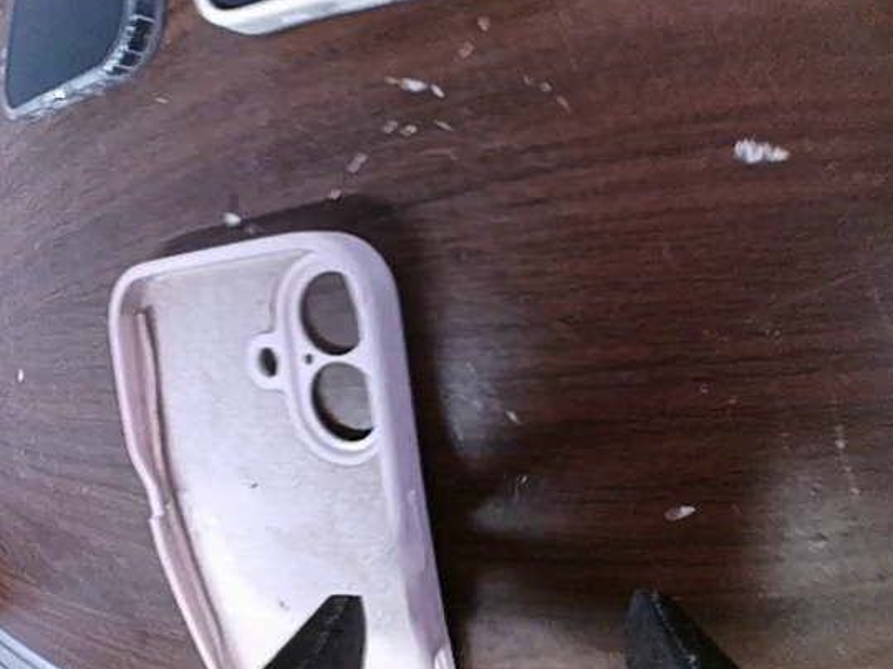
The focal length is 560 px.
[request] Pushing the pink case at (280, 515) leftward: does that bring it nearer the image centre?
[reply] no
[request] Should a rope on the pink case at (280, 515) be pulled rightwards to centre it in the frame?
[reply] yes
